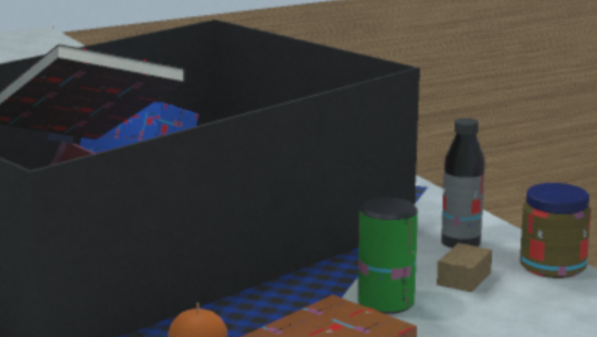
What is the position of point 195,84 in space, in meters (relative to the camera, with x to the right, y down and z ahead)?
(-0.154, -0.126, 2.035)

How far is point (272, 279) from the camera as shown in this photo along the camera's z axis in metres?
1.664

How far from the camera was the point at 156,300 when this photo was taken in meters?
1.536

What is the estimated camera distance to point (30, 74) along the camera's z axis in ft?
5.129

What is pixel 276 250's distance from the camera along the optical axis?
1.658 m

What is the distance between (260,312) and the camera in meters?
1.576

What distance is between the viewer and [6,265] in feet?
4.744

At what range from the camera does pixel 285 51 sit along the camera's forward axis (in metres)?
1.936

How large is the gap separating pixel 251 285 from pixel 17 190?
0.359m

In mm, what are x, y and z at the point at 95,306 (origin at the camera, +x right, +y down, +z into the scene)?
(-221, 150, 1473)

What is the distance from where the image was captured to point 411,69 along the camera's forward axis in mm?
1758

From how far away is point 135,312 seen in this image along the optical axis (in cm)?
151.7

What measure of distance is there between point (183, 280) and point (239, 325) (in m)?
0.083

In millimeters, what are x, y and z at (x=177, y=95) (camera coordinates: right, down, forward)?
(-179, -109, 2014)
